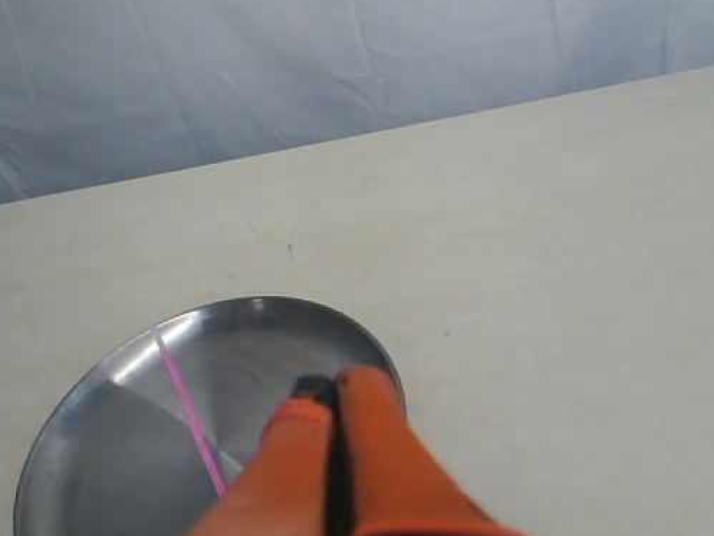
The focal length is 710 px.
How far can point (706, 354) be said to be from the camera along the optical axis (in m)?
0.475

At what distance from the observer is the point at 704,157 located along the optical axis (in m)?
0.630

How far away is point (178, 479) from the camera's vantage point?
47.5 cm

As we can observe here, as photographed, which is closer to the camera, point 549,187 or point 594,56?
point 549,187

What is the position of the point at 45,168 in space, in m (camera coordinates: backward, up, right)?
(-0.959, 0.136, -0.429)

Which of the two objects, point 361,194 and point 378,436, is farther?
point 361,194

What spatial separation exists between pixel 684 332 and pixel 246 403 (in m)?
0.306

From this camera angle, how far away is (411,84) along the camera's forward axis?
86.2 centimetres

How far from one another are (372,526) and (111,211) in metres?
0.742

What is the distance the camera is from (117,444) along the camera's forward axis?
1.658ft

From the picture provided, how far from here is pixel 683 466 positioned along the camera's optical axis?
420 millimetres

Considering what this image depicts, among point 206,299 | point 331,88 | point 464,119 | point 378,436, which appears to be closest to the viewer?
point 378,436

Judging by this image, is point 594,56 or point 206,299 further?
point 594,56

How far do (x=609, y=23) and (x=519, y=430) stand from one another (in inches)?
21.81

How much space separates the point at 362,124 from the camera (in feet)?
2.965

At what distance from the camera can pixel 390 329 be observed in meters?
0.546

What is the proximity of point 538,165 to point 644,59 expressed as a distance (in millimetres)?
289

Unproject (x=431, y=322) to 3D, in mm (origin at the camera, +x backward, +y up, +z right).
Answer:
(-543, -41, 57)

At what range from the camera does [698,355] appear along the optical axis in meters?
0.475

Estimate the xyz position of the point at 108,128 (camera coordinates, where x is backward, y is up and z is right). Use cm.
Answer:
(-91.3, 18.3, -32.6)

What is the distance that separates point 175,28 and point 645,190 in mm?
544

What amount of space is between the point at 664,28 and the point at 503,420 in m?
0.578

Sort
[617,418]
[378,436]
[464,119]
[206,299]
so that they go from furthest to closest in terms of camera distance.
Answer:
[464,119] > [206,299] > [617,418] > [378,436]
